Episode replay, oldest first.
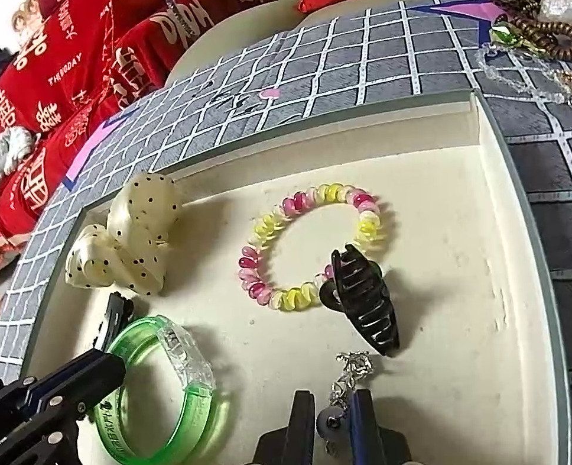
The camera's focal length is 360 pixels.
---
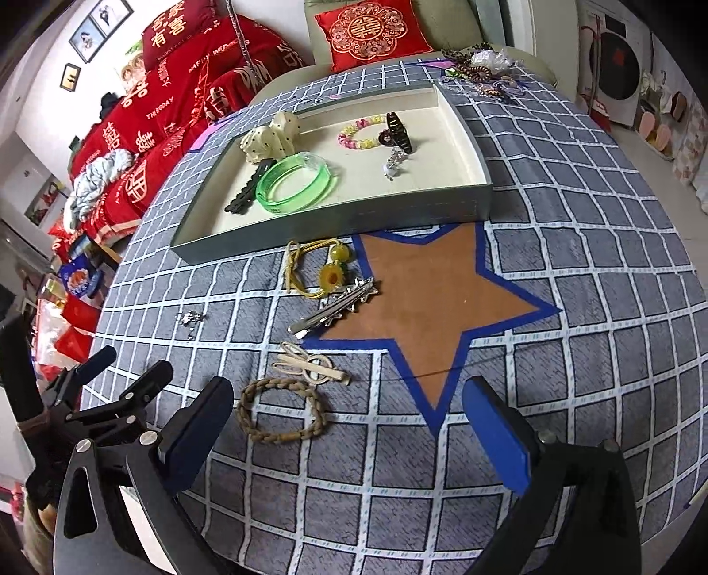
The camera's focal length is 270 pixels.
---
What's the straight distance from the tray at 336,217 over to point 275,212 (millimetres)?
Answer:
81mm
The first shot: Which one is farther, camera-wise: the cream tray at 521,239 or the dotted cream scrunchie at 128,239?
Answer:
the dotted cream scrunchie
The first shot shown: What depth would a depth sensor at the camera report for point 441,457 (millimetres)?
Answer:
96mm
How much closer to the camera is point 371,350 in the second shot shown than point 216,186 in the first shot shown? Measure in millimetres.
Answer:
71mm
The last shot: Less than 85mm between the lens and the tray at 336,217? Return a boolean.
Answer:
false
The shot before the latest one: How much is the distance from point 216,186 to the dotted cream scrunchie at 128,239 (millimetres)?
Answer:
70mm
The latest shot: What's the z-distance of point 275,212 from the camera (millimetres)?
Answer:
237mm
